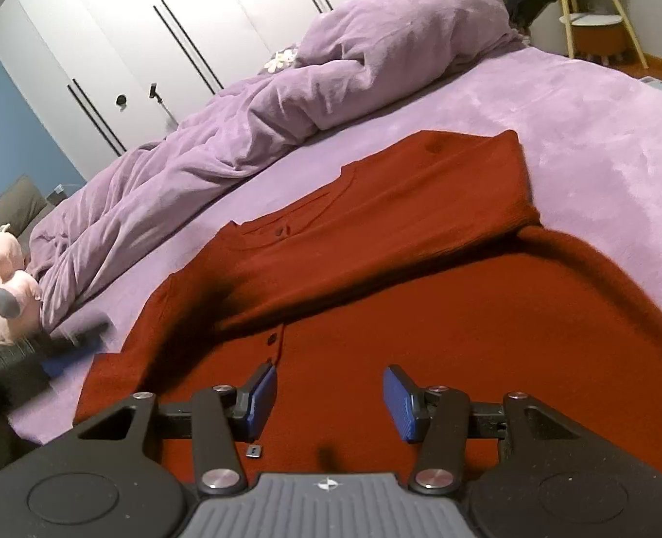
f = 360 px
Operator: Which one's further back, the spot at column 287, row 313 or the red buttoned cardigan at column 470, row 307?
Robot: It's the spot at column 287, row 313.
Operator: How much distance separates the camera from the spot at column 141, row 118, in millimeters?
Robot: 1946 millimeters from the camera.
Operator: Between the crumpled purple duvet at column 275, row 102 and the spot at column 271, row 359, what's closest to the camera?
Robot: The nearer one is the spot at column 271, row 359.
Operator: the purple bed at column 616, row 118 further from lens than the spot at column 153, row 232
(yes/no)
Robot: No
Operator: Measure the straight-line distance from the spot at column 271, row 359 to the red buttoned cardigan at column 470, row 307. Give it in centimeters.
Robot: It comes to 14.6 centimeters.
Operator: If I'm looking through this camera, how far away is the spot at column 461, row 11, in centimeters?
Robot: Depth: 45.9 centimeters.
